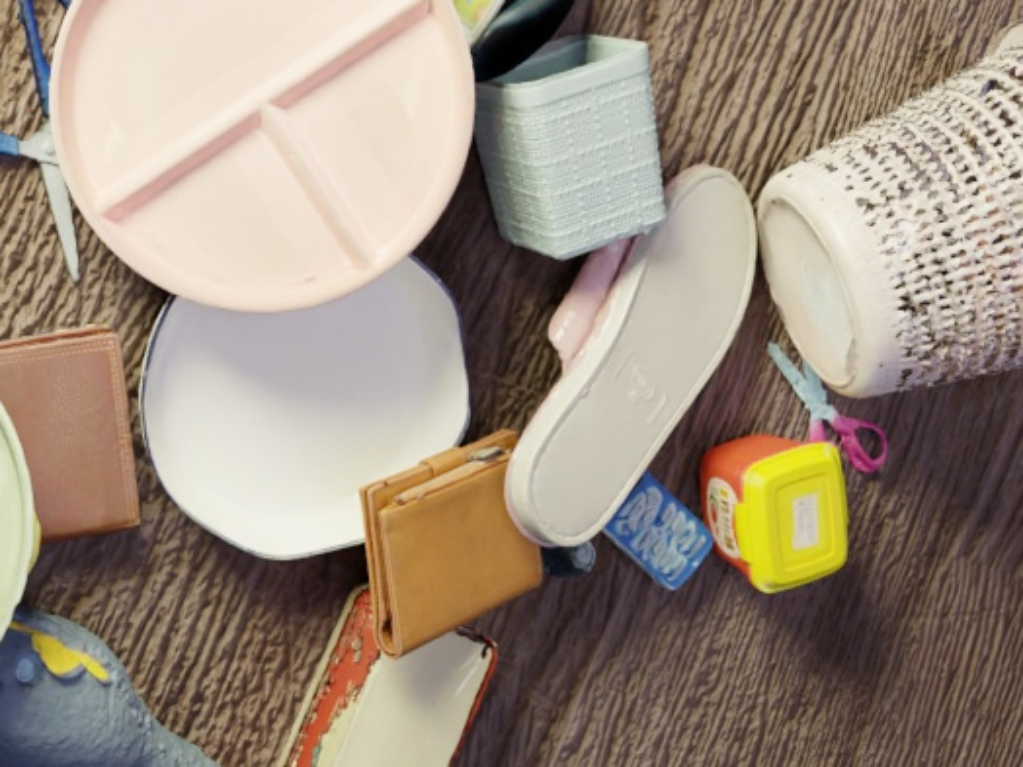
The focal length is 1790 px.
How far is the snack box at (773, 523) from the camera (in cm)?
117.6
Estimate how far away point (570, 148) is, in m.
1.024
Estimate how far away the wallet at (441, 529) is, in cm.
107.0
